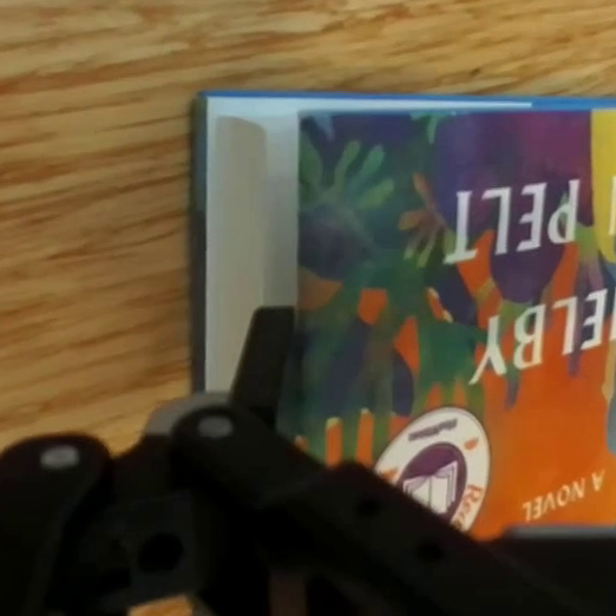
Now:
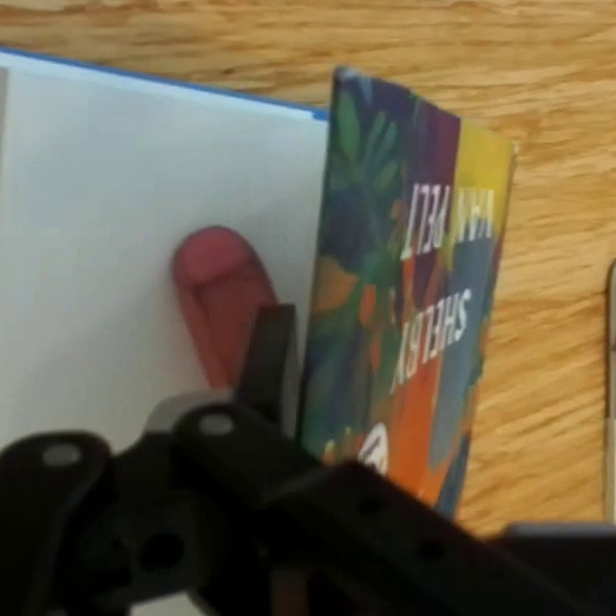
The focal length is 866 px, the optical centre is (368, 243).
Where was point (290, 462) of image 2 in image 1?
on the gripper
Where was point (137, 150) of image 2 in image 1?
hidden
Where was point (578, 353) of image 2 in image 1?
out of view
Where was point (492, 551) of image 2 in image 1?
on the gripper
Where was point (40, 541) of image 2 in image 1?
on the gripper
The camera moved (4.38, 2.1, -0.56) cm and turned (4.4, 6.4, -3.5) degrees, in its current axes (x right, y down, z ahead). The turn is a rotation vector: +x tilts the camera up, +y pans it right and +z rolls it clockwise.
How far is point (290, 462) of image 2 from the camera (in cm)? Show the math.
In image 1: it moves with the camera, so can't triangulate
Estimated depth ~ 10.6 cm
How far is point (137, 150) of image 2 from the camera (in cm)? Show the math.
In image 1: hidden, so can't triangulate
Estimated depth ~ 22.4 cm
